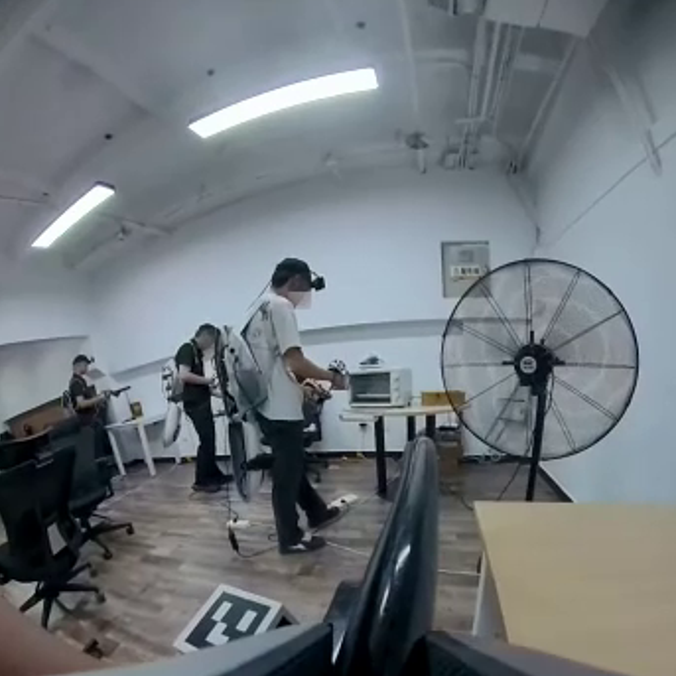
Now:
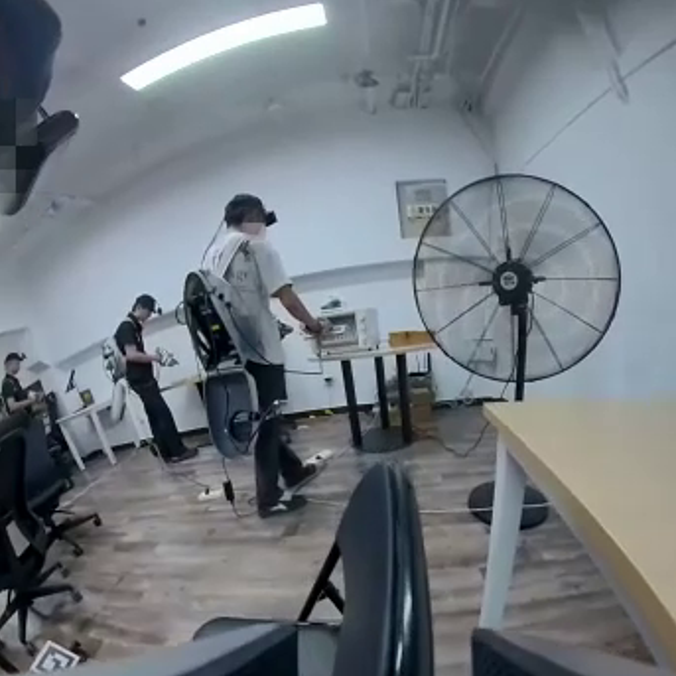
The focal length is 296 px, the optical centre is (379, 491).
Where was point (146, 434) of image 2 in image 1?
[188, 452]
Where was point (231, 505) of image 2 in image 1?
[255, 537]
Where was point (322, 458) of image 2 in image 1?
[346, 502]
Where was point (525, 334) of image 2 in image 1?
[543, 414]
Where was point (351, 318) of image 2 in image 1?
[386, 376]
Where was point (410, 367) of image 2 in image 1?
[441, 423]
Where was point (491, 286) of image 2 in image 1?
[513, 367]
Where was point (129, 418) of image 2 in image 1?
[179, 440]
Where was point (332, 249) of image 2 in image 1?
[377, 302]
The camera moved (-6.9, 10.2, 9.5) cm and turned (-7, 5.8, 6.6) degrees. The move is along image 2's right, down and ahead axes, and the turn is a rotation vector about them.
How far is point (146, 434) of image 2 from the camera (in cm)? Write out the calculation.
Match in image 1: (188, 452)
Lens distortion: too large to triangulate
Depth ≈ 338.1 cm
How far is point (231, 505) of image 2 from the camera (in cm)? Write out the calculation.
Match in image 1: (255, 537)
Lens distortion: too large to triangulate
Depth ≈ 187.2 cm
